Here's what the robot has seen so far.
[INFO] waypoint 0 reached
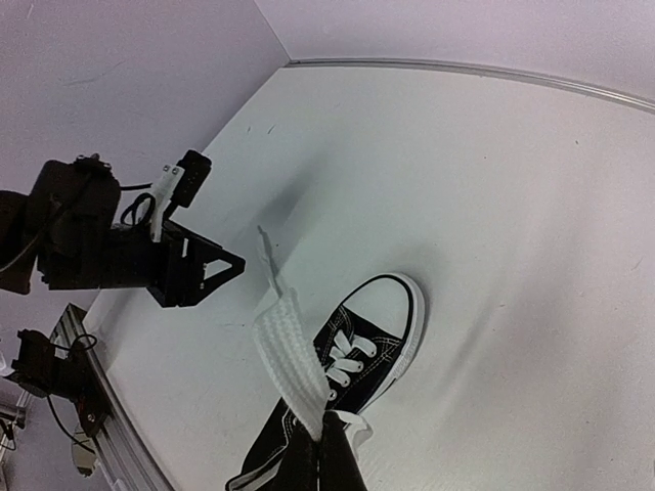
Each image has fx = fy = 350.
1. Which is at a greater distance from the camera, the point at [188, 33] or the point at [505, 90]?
The point at [188, 33].
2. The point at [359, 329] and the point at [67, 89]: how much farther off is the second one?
About 6.6 in.
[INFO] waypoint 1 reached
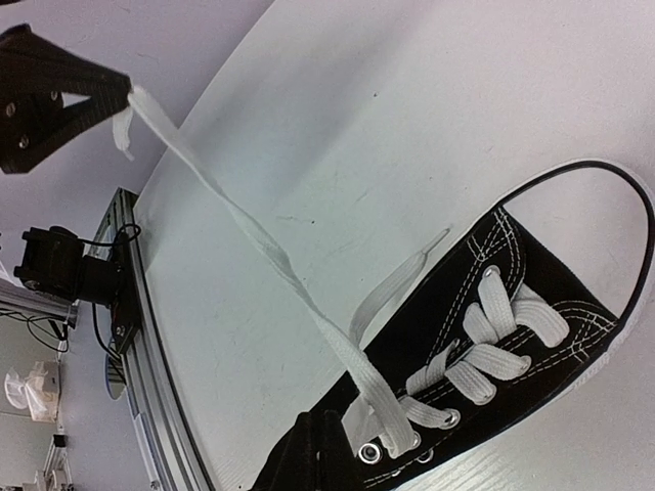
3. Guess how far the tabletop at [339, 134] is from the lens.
About 10.6 in.
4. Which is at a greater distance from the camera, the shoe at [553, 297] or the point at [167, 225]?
The point at [167, 225].
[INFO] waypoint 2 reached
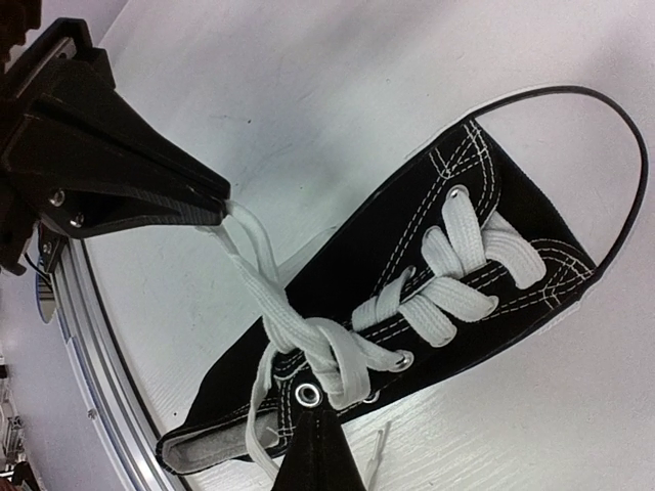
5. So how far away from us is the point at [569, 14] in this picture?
About 4.9 in.
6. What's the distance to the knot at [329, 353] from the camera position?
About 4.2 in.
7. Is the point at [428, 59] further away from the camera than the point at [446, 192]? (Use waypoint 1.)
Yep.
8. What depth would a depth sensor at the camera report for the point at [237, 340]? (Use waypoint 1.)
About 10.9 in.
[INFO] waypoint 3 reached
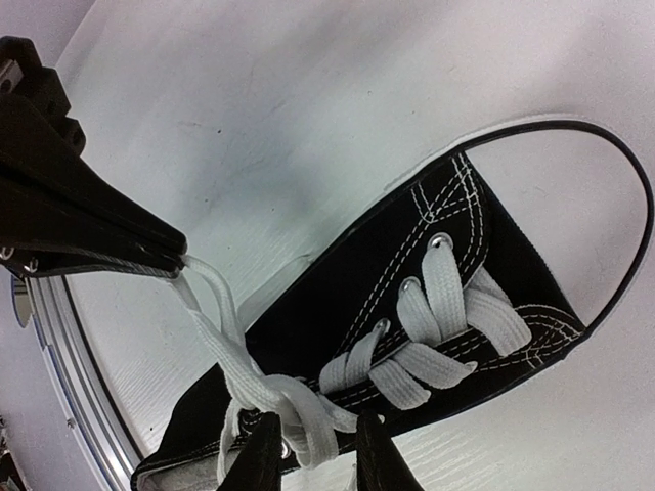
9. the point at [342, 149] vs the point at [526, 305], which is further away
The point at [342, 149].
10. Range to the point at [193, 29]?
About 8.6 in.
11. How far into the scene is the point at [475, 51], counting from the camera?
About 5.3 in.
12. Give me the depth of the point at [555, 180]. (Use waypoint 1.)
About 4.9 in.
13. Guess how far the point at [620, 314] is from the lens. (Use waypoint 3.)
About 4.2 in.
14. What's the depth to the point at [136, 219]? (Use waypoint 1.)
About 20.6 in.
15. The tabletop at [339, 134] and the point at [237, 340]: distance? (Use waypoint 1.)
About 7.2 in.
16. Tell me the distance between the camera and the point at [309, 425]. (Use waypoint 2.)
About 3.3 in.
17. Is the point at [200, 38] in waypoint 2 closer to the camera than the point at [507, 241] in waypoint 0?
Yep.
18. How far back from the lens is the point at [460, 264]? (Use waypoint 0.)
About 13.0 in.
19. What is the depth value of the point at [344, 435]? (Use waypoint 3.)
About 3.9 in.
